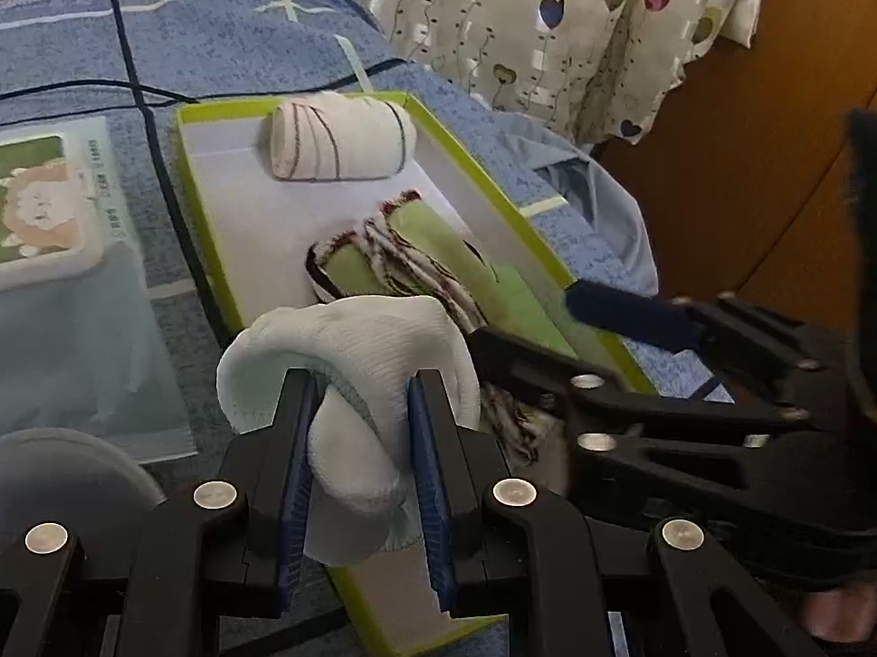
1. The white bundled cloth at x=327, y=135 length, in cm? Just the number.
8.0
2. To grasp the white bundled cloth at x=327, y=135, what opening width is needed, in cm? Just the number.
4.7
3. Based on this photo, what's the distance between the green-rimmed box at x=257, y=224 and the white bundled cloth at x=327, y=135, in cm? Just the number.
5.9
